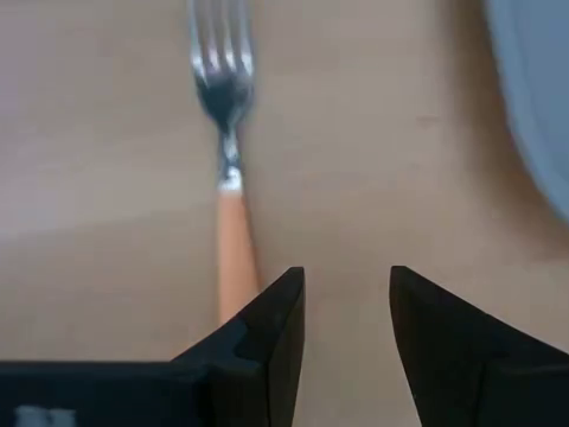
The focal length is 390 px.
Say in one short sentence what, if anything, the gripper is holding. The gripper isn't holding anything.
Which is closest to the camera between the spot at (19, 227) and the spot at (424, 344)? the spot at (424, 344)
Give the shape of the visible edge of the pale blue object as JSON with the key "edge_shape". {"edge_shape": "curved"}
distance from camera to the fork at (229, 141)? ~16.8 cm
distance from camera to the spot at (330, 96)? ~17.0 cm
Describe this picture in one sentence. Two black gripper jaws are open above a light wooden surface, where a metal fork with an orange handle lies near the curved edge of a pale blue object.
